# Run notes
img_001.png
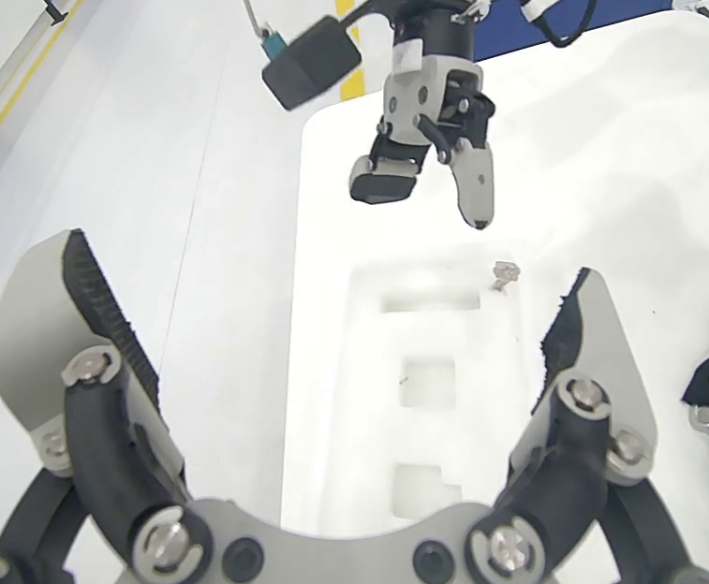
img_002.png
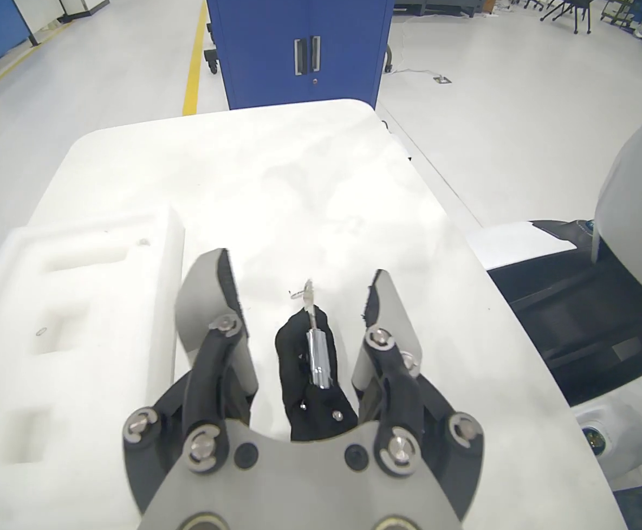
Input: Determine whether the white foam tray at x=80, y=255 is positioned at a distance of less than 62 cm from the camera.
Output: yes
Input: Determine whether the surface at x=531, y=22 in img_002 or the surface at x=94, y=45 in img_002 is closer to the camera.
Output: The surface at x=94, y=45 in img_002 sits closer.
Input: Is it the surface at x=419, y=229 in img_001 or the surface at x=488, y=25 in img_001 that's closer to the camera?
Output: The surface at x=419, y=229 in img_001 is nearer.
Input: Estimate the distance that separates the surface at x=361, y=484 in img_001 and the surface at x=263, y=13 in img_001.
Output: Roughly 258.1 cm.
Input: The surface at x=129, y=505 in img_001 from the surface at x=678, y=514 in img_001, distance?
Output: roughly 40.8 cm
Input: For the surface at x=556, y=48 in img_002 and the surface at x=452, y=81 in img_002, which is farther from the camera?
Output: The surface at x=556, y=48 in img_002 is the farther one.
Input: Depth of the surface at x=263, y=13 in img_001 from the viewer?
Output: Estimated at 228.3 cm.
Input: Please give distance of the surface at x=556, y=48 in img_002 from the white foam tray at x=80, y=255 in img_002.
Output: Straight line: 481.0 cm.
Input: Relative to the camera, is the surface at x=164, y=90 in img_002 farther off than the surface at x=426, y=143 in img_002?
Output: yes
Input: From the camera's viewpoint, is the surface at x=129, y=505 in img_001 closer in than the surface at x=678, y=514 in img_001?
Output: yes
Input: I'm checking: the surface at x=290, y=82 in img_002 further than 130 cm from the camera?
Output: no
